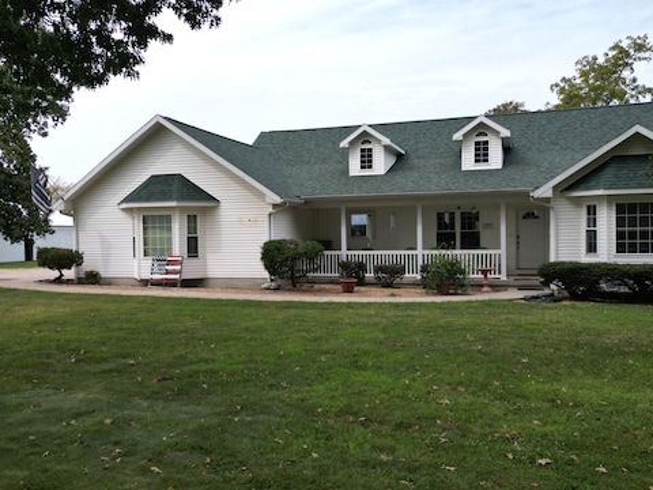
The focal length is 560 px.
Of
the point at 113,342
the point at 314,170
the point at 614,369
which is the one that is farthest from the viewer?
the point at 314,170

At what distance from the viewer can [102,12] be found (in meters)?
6.73

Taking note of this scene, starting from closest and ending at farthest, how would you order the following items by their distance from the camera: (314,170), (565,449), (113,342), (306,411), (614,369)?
(565,449) → (306,411) → (614,369) → (113,342) → (314,170)

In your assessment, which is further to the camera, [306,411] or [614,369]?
[614,369]

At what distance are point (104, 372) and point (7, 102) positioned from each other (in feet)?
12.8

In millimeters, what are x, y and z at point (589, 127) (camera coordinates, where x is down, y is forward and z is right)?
(-4021, 19476, 8991)

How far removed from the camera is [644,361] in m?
7.65

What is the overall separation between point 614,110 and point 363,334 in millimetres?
15246

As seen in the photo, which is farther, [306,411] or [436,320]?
[436,320]

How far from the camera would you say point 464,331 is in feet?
31.8

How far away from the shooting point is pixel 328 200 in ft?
61.4

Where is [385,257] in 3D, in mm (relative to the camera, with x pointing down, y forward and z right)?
(420, 18369, 1917)

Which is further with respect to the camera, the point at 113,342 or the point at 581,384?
the point at 113,342

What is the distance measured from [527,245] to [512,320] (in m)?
8.74

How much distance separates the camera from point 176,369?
736cm

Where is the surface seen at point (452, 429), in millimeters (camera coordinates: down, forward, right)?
(1704, 5242, 1162)

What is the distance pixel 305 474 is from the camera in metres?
4.30

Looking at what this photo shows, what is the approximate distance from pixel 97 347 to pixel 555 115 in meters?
18.1

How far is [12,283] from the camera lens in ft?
64.6

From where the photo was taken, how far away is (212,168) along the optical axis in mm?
18307

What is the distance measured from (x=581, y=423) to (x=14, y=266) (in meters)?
36.9

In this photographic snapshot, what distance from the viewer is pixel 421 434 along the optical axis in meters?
5.11

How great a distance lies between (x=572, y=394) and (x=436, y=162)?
560 inches
